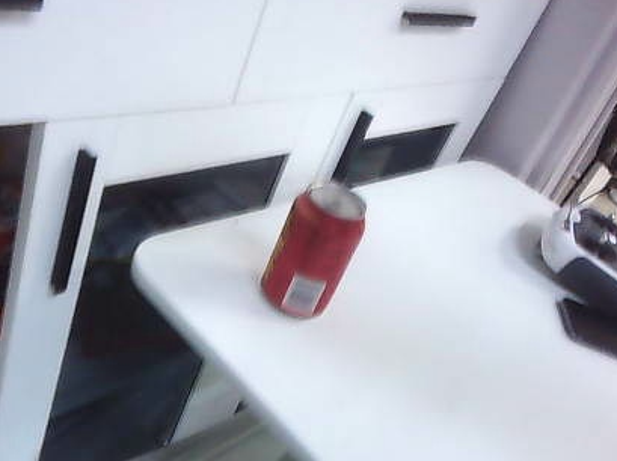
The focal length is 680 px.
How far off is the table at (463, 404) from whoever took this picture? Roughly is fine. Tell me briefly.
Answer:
Looks like 23 in.
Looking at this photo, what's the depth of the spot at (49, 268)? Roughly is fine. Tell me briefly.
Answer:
Estimated at 24 in.
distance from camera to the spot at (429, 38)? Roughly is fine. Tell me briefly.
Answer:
About 34 in.
